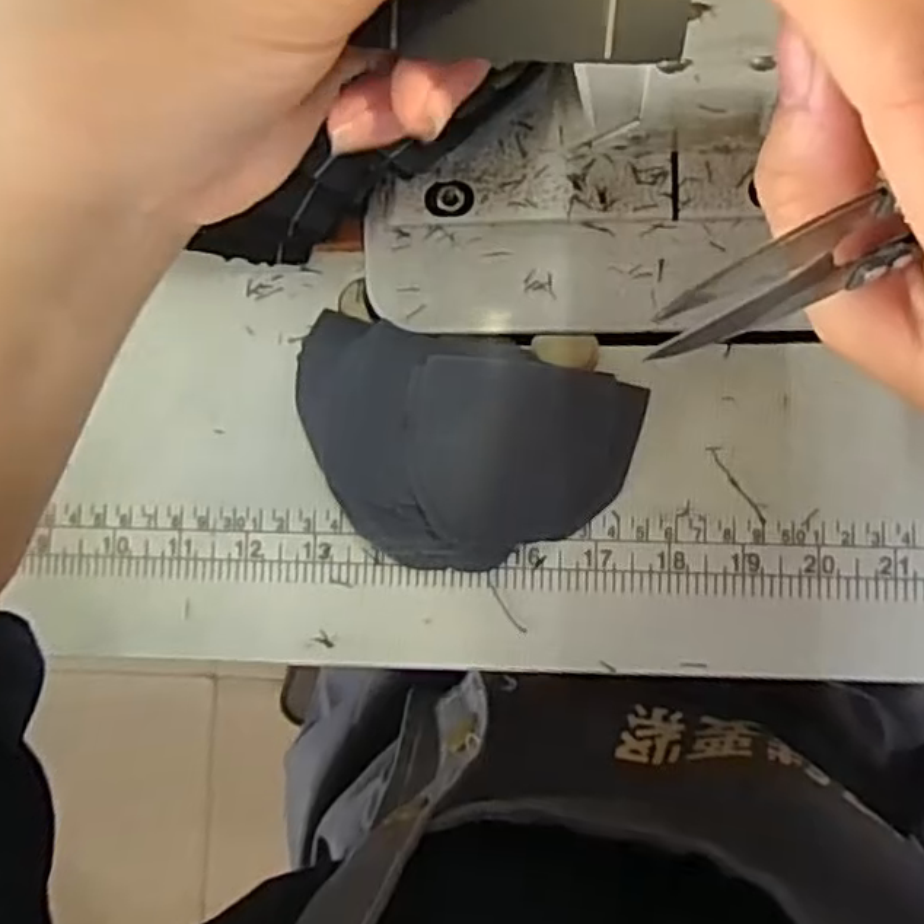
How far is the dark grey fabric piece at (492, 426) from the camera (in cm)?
30.5
